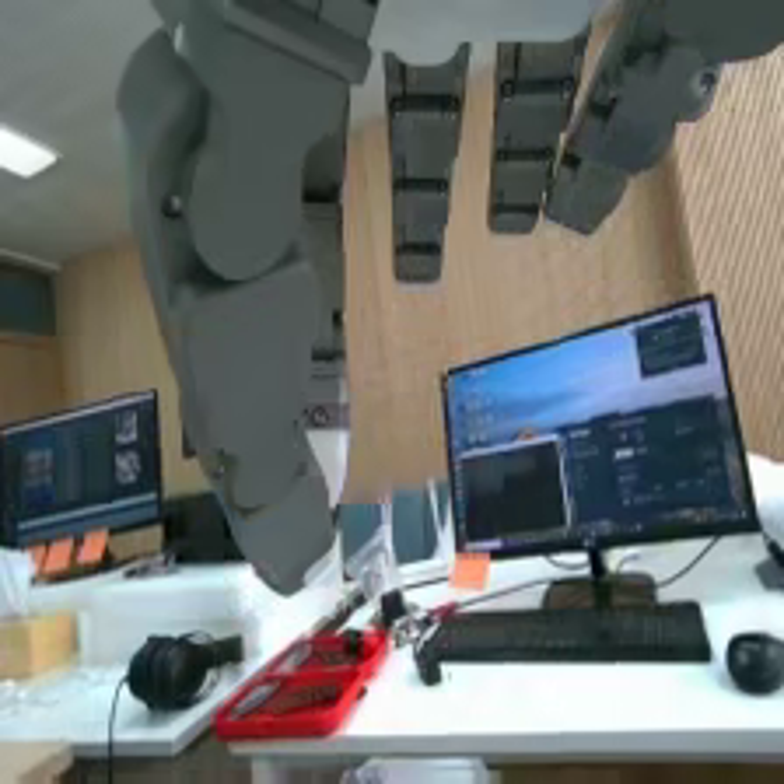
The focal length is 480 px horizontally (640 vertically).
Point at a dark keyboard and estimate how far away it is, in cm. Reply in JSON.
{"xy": [663, 631], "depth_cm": 70.9}
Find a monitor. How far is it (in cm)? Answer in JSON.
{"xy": [628, 432], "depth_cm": 90.3}
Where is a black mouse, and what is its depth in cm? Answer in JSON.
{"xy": [754, 659], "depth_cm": 56.8}
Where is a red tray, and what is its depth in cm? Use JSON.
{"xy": [313, 684], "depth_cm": 78.2}
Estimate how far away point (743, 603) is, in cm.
77.8
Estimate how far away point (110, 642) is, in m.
1.136
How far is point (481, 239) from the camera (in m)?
2.869
